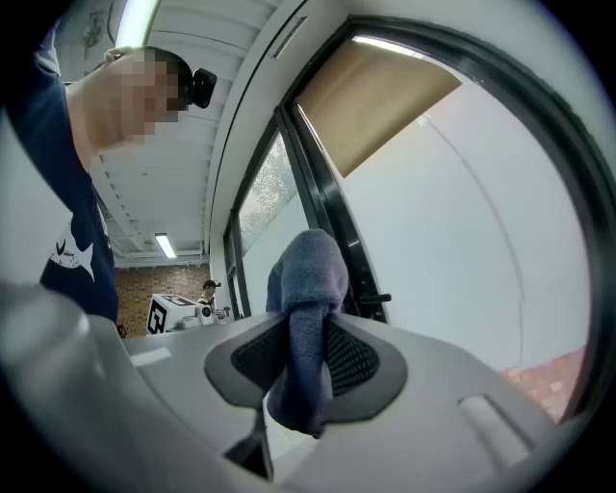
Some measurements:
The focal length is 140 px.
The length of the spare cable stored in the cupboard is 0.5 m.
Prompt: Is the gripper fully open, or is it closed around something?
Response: The gripper is closed around something.

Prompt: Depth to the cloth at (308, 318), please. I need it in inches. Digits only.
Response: 3.3

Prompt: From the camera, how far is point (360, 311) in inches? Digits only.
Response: 18.9

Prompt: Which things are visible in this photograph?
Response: The photograph shows a person wearing a head-mounted device, a bluish fabric item, gripper jaws, windows, a tan blind, ceiling lights and a brick wall.

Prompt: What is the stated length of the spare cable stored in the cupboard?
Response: 0.5 m

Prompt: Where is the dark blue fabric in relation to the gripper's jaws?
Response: Between the gripper's jaws

